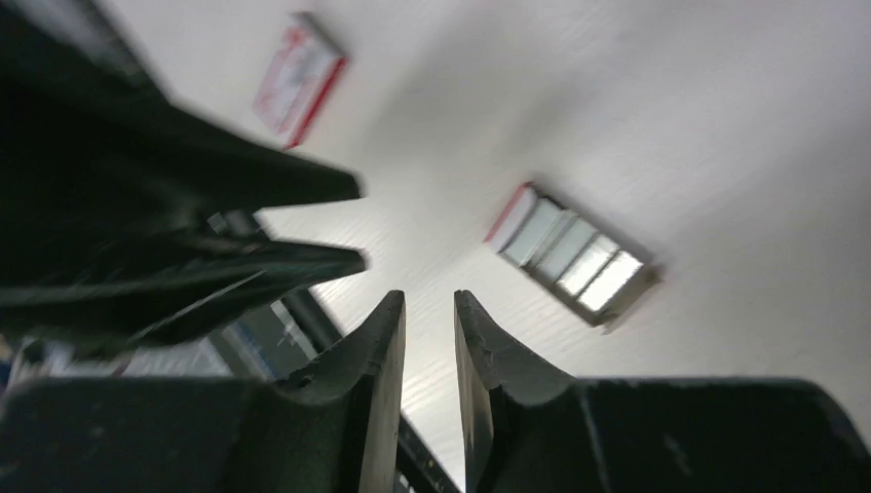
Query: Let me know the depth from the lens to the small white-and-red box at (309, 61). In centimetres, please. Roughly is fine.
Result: I'd say 24 cm.
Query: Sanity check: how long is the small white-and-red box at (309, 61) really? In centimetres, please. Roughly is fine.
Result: Approximately 7 cm.
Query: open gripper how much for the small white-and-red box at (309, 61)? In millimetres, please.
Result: I'd put it at 38 mm.
